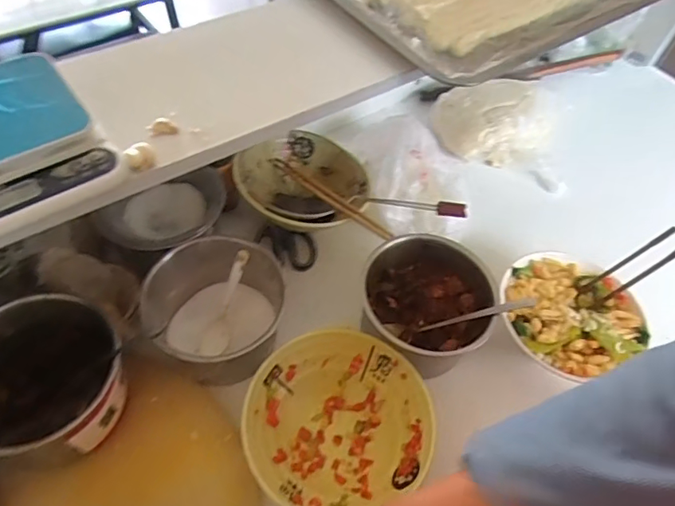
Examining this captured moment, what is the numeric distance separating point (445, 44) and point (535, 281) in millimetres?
305

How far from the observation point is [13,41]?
3.689ft

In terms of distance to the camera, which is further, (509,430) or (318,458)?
(318,458)

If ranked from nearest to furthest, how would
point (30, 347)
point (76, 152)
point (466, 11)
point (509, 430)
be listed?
point (509, 430) < point (76, 152) < point (30, 347) < point (466, 11)

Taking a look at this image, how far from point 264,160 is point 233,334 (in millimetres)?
259

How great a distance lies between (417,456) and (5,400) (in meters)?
0.401

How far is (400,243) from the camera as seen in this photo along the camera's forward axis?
2.029 feet

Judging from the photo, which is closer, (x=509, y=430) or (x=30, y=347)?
(x=509, y=430)

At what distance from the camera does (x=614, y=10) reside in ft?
2.184

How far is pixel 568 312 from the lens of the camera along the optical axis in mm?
601

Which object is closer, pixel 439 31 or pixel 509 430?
pixel 509 430

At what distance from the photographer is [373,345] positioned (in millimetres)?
574

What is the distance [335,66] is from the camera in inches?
25.20

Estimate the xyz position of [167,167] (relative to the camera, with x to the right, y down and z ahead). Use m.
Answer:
(-0.155, -0.078, 0.456)

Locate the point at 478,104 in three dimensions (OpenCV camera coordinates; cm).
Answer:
(22.4, -23.7, 80.6)

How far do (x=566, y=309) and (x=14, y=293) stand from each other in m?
0.643

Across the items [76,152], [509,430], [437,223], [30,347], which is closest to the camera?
[509,430]

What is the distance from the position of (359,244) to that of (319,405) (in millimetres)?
223

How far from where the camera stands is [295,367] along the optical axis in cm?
57.1

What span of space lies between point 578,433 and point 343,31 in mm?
488

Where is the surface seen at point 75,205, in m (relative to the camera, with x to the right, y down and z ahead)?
(-0.220, -0.040, 0.419)

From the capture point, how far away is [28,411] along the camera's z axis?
0.486m

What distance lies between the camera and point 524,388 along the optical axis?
674mm
